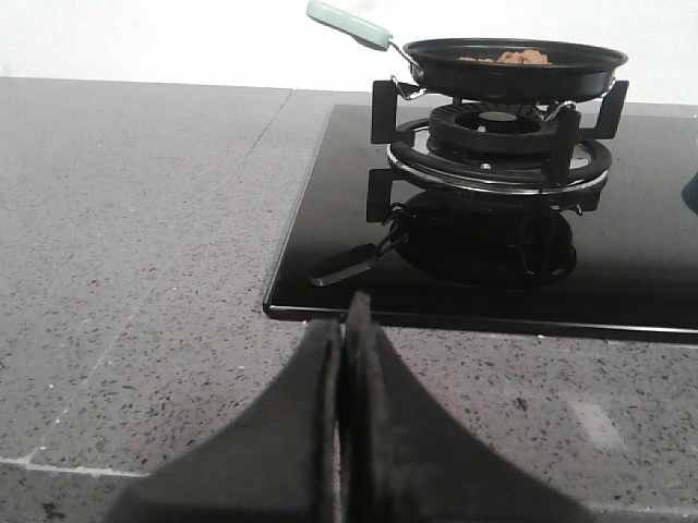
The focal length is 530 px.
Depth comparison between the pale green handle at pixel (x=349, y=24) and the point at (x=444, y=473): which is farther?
The pale green handle at pixel (x=349, y=24).
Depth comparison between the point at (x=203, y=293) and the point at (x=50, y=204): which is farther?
The point at (x=50, y=204).
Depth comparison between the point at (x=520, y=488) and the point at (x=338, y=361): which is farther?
The point at (x=338, y=361).
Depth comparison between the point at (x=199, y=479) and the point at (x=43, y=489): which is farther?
The point at (x=43, y=489).
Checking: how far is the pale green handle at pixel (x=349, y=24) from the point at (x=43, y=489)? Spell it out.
Thirty-two centimetres.
